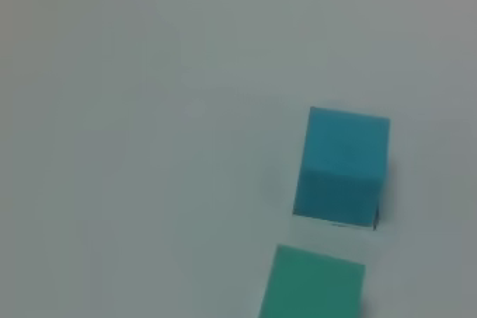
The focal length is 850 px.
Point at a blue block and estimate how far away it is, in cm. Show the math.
Position in the image: (343, 173)
Opposite edges: (335, 220), (353, 114)
Size in pixels = sqrt((353 - 335)**2 + (220 - 114)**2) = 108 px
Actual size ~ 5.2 cm
Distance from the camera = focal length * actual size / size in pixels = 850 * 5.2 / 108 = 40.9 cm
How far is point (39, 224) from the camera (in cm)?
40.5
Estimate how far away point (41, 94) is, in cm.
45.8
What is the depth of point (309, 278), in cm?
35.6
